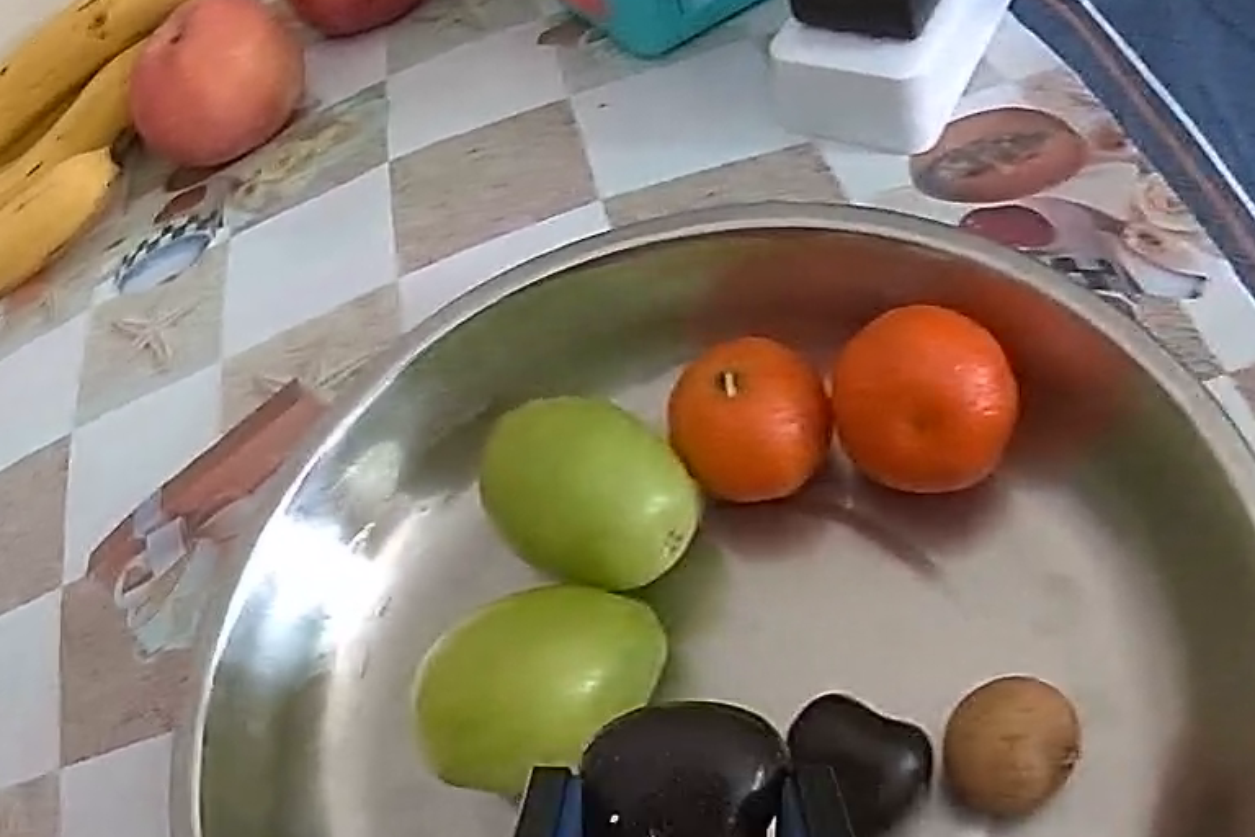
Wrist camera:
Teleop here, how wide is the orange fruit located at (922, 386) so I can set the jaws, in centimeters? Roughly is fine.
Close to 4 centimeters.

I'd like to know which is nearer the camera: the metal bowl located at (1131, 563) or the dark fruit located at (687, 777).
The dark fruit is closest.

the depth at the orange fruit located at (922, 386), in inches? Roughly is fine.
That's 8 inches.

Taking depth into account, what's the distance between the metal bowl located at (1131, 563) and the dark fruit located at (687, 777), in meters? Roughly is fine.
The distance is about 0.12 meters.

